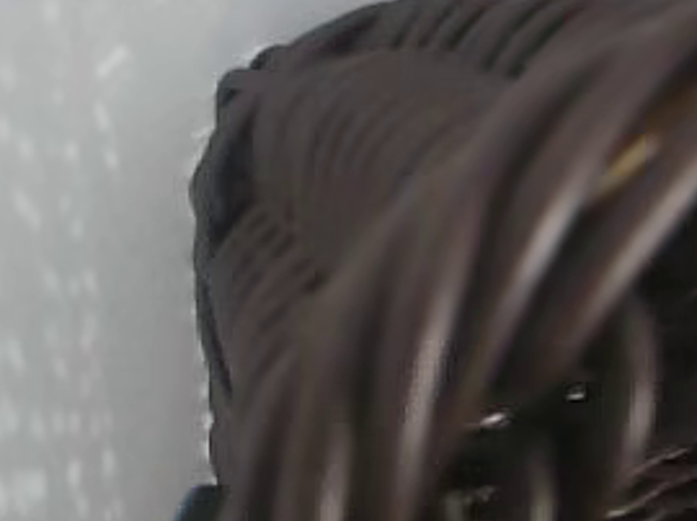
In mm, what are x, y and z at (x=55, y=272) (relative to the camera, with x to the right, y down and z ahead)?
(-39, 2, 179)

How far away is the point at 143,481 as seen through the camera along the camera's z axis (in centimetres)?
19.7

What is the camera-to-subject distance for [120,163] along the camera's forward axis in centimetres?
17.6

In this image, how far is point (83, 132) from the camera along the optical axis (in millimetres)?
172

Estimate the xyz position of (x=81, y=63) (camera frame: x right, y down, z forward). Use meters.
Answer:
(-0.034, -0.025, 0.169)

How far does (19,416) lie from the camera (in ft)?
0.607

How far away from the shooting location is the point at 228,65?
17.7 centimetres

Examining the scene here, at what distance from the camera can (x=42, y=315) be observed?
0.593 ft

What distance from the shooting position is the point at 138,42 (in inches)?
6.71

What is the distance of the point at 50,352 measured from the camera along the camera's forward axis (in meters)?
0.183

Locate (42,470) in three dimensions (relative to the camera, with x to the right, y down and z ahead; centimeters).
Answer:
(-4.4, 3.0, 19.0)

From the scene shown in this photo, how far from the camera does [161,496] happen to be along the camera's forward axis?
0.200m
